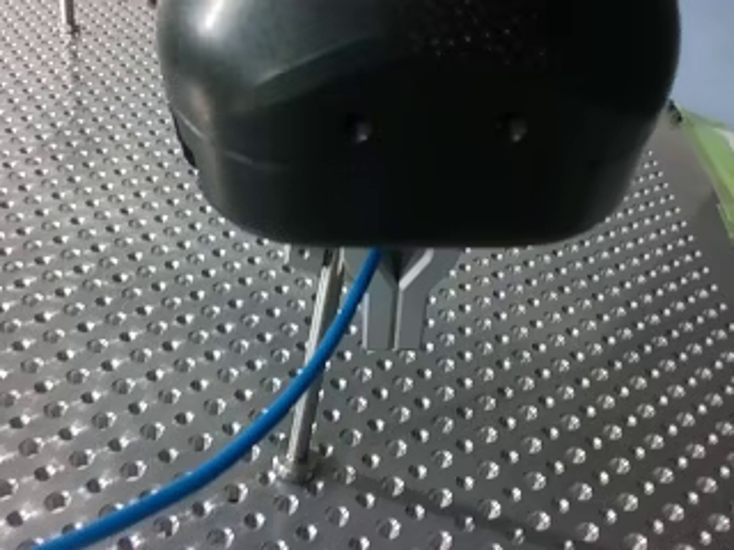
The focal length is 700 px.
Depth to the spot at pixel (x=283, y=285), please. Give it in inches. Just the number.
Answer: 15
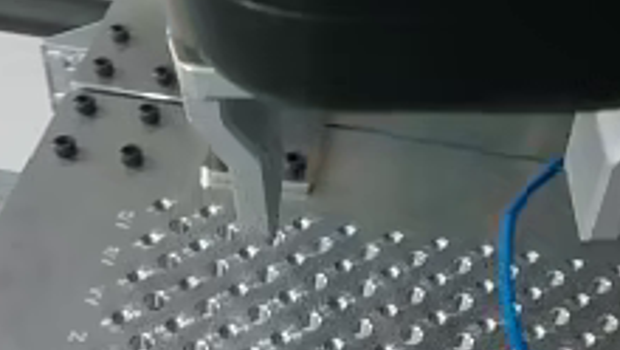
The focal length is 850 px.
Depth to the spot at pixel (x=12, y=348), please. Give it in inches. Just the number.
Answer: 12
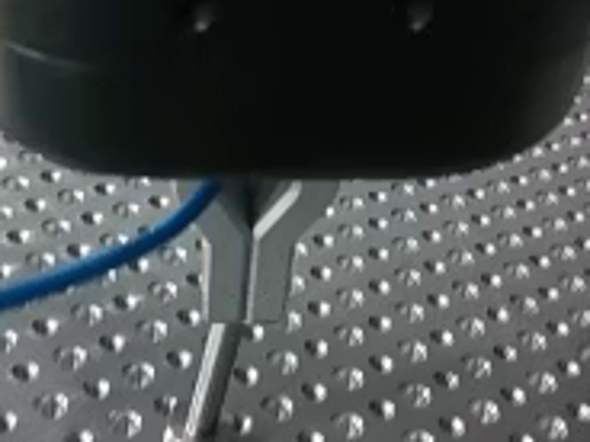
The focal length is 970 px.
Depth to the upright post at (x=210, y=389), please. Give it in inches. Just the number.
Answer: 9
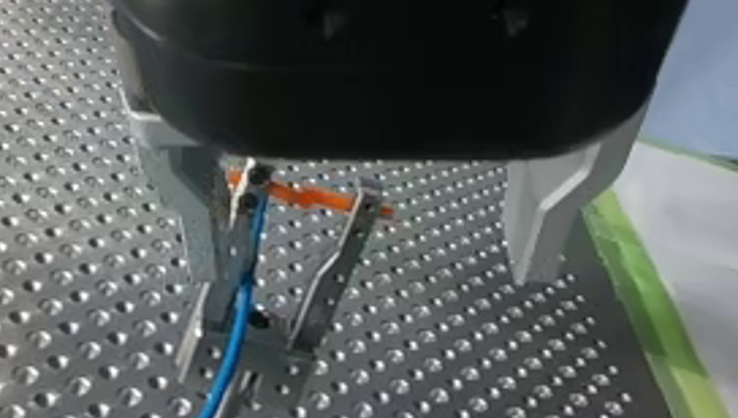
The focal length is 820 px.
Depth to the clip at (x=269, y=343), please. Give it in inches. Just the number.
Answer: 8
